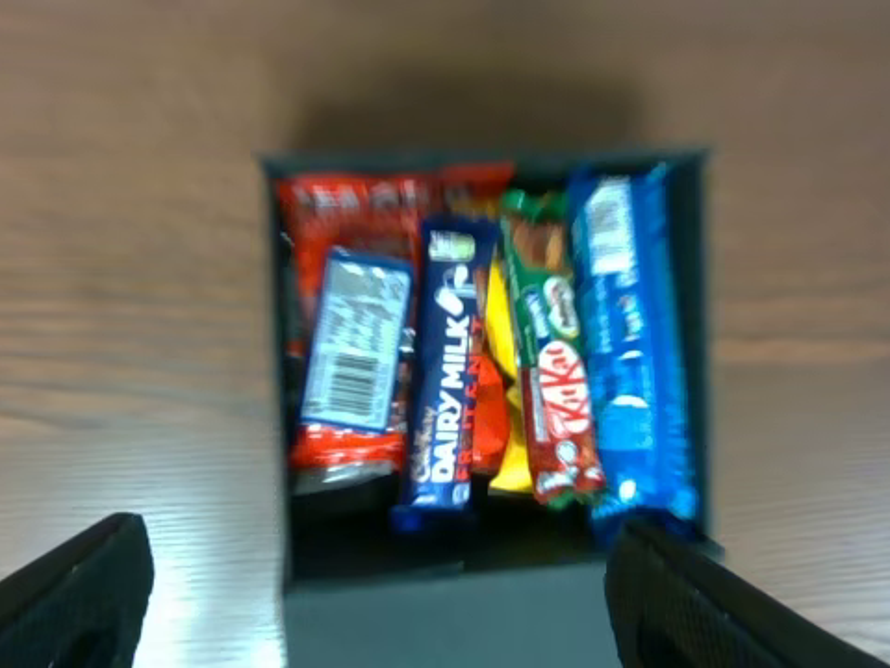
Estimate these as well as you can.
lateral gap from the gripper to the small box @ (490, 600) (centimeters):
right: 5.2
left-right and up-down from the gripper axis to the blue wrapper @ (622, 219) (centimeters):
right: 11.1 / up: 0.1
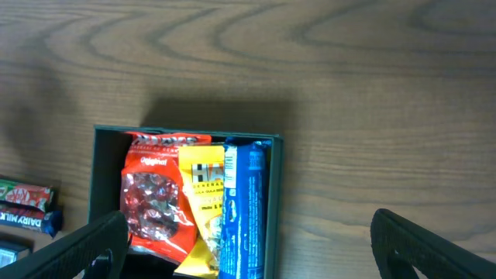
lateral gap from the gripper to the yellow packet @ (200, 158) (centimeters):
left: 5.1
